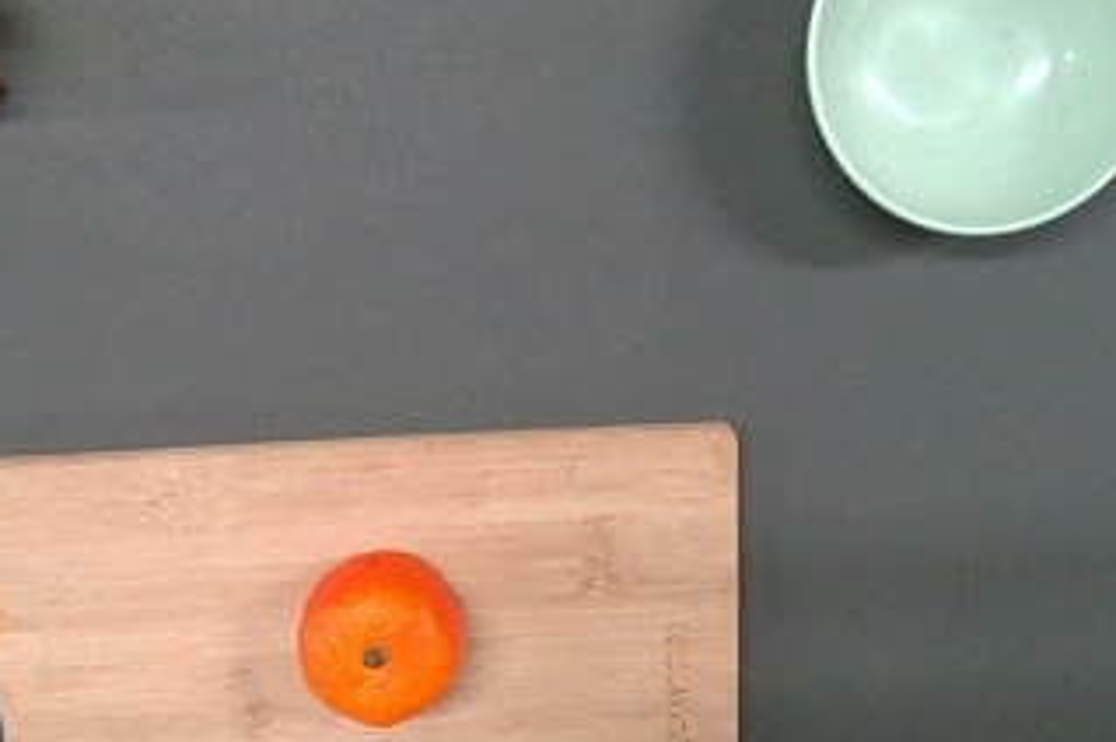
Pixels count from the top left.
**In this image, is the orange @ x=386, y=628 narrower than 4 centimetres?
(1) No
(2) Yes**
1

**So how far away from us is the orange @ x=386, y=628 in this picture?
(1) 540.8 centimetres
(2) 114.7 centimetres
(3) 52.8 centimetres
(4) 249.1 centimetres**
3

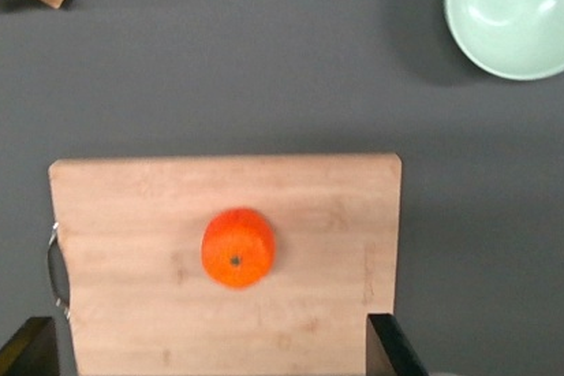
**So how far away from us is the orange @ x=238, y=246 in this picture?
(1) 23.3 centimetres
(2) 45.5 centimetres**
2

